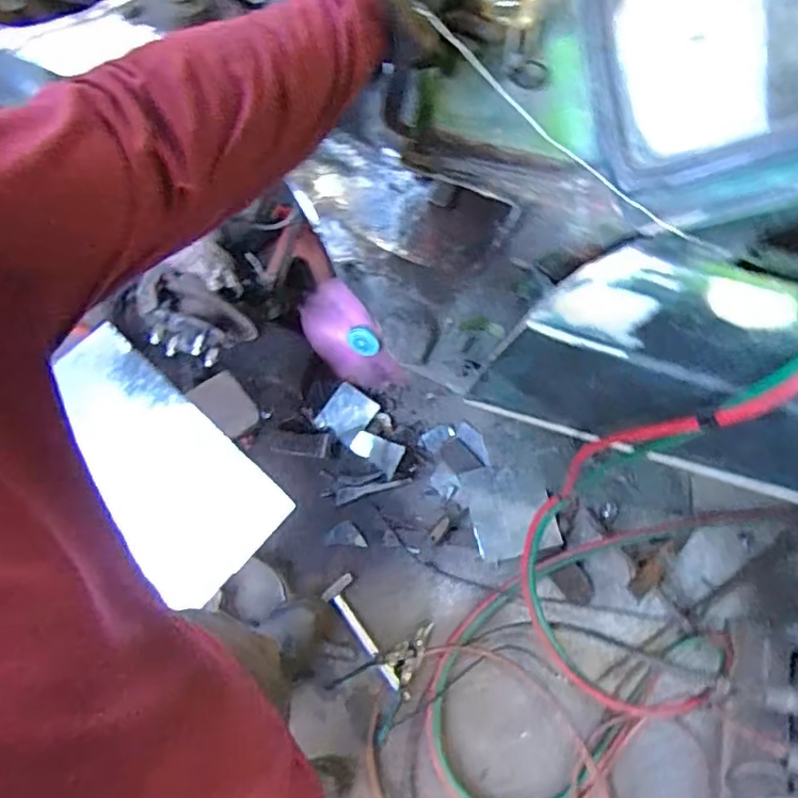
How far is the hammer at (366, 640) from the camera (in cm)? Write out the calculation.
Edge pixels: (340, 577), (395, 692)
Physical span parallel to the image plane ≈ 27.9 cm
Span in the image = √((395 - 340)² + (692 - 577)²) = 127 px
Focal length ≈ 620 px
Depth = focal length × physical span / span in the image = 620 × 27.9 / 127 = 136.2 cm
